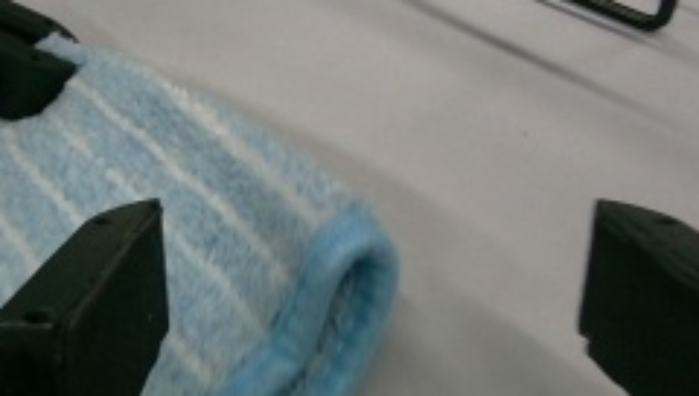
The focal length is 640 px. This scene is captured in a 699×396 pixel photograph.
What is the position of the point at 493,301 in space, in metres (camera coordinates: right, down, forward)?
(0.032, 0.023, 0.143)

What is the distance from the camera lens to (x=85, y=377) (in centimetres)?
6.6

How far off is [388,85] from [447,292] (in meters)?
0.068

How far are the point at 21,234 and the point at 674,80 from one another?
171mm

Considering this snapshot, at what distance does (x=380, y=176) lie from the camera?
0.548 ft

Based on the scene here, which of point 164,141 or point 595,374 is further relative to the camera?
point 164,141

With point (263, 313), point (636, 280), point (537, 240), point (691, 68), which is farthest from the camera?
point (691, 68)

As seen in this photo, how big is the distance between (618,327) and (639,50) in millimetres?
114

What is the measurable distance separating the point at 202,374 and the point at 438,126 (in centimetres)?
9.1

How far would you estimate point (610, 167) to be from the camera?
6.22 inches

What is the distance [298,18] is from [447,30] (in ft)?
0.161

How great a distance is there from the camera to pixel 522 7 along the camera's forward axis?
0.638 ft

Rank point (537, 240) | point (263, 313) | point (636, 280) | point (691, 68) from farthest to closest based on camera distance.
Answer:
point (691, 68) → point (537, 240) → point (263, 313) → point (636, 280)

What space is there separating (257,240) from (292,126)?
0.053 metres

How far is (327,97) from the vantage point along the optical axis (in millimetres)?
185

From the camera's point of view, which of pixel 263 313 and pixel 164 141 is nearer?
pixel 263 313

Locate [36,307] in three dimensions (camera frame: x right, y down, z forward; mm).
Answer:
(-33, 12, 65)

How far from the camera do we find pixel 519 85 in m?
0.177

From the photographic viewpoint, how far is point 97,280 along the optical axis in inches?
2.78

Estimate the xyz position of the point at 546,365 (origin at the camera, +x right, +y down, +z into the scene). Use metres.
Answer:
(0.041, 0.035, 0.133)

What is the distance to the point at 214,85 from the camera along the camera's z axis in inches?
7.71

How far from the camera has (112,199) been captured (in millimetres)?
154

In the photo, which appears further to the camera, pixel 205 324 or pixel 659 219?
pixel 205 324
